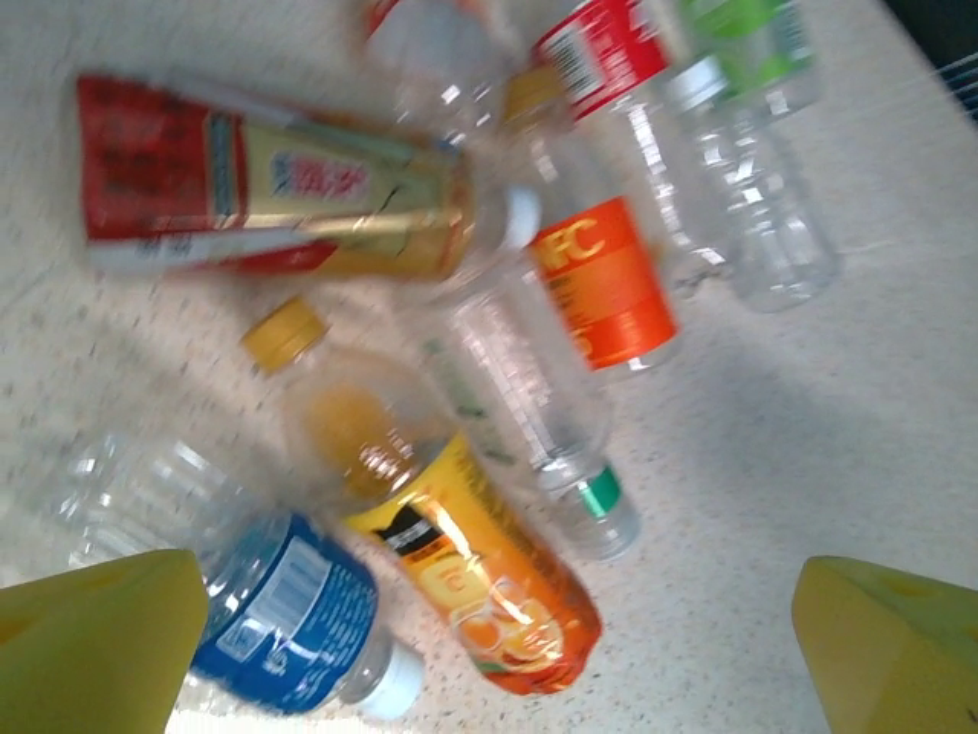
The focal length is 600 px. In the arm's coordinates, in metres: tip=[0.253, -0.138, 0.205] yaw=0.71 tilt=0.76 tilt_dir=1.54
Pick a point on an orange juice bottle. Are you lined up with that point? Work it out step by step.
Orange juice bottle: at (385, 462)
Where the gripper would land if lowered vertically: (258, 469)
Error right in the image ≈ 0.035 m
Error up in the image ≈ 0.005 m
Image right, in the arm's axes = (cos(yaw), sin(yaw)) = (cos(0.71), sin(0.71)) = (0.758, 0.652)
Image up, in the arm's axes = (-sin(yaw), cos(yaw)) = (-0.652, 0.758)
Move = error right × image right + error up × image up = 0.035 × (0.758, 0.652) + 0.005 × (-0.652, 0.758) = (0.023, 0.027) m
Goal = tip + move = (0.253, -0.138) + (0.023, 0.027) = (0.276, -0.111) m
Distance to move = √(0.023² + 0.027²) = 0.035 m
Lined up (within 0.02 m)? 0.035 ≥ 0.02, so no
